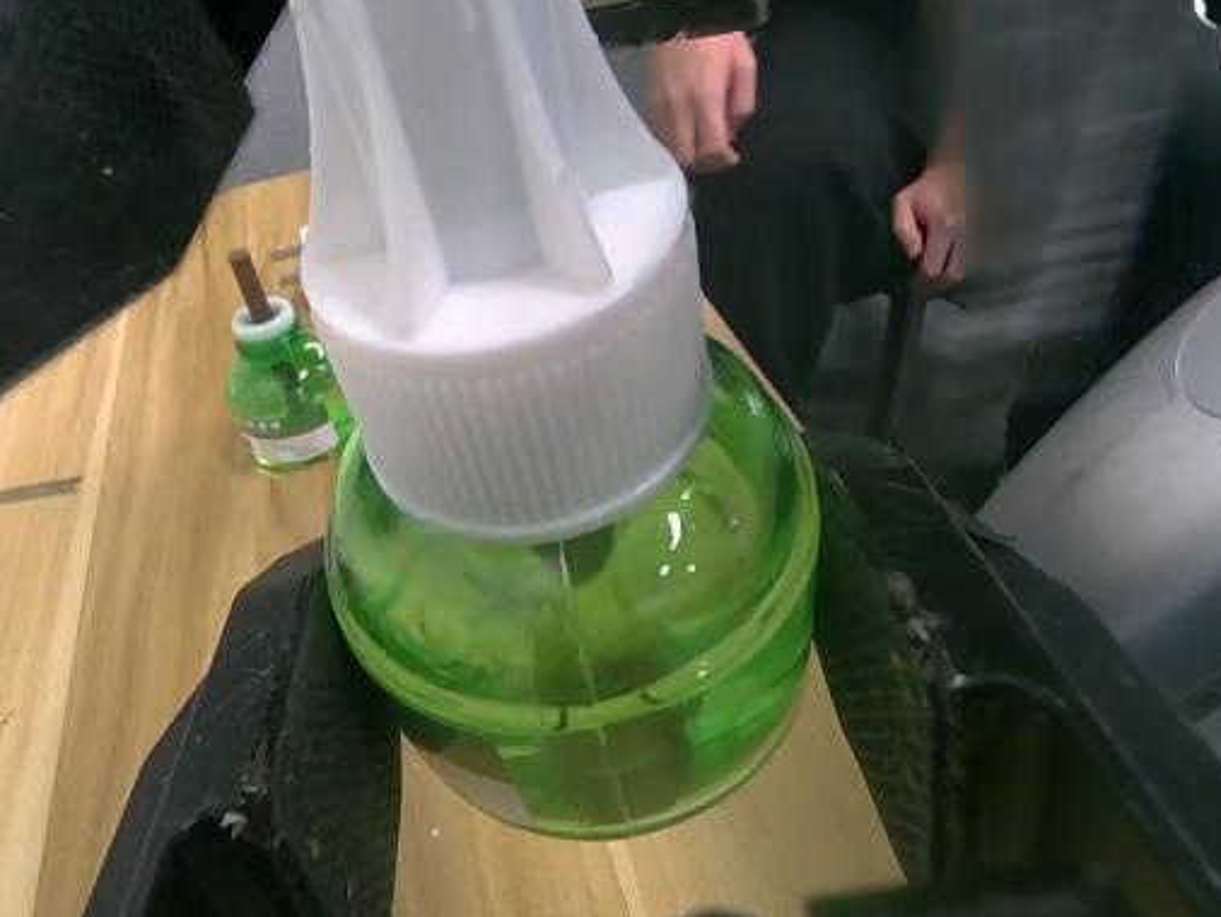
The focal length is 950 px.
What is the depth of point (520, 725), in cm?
7.3
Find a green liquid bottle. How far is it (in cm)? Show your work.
Location: (285, 396)
Edge pixels: (247, 311), (312, 462)
Apparent size = sqrt((312 - 247)^2 + (462 - 311)^2) = 164 px
True size ≈ 5.5 cm
Depth = focal length * true size / apparent size = 950 * 5.5 / 164 = 31.9 cm
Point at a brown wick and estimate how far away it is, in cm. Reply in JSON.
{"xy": [256, 305], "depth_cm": 31.4}
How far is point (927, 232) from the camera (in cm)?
77.7
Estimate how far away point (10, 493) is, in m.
0.331
